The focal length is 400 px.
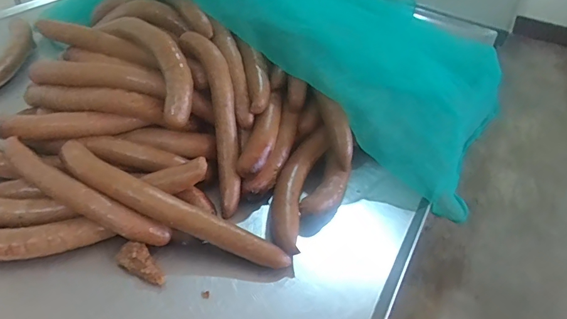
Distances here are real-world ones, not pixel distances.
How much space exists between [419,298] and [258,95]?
1.242m

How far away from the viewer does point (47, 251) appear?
0.497m

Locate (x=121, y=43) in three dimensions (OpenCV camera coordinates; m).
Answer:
(-0.265, -0.190, 0.651)

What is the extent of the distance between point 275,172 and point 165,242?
0.192 m

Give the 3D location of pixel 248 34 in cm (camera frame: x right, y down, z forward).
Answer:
(-5.9, -21.1, 67.5)

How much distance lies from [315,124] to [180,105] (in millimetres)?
212

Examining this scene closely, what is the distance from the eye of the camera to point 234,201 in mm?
592

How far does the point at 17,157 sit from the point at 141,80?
0.652 ft

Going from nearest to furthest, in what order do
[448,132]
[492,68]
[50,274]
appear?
[50,274]
[448,132]
[492,68]

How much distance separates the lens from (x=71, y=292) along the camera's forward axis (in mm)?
493

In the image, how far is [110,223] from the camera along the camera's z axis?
0.502 meters

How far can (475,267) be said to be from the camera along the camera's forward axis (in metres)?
1.748

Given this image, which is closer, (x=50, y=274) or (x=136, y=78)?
(x=50, y=274)

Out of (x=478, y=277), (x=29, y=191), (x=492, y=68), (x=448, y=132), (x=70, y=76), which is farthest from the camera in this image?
(x=478, y=277)

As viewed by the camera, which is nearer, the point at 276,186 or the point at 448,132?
the point at 276,186

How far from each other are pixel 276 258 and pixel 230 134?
197 millimetres

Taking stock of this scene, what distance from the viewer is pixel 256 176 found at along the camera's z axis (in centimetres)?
59.8

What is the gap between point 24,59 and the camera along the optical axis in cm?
85.0

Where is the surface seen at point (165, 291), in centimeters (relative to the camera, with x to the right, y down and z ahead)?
(-14.9, 16.7, 50.3)

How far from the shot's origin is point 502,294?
5.622 feet

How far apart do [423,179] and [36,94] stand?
649mm

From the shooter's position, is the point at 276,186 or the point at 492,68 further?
the point at 492,68

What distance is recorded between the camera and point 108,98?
1.974 feet
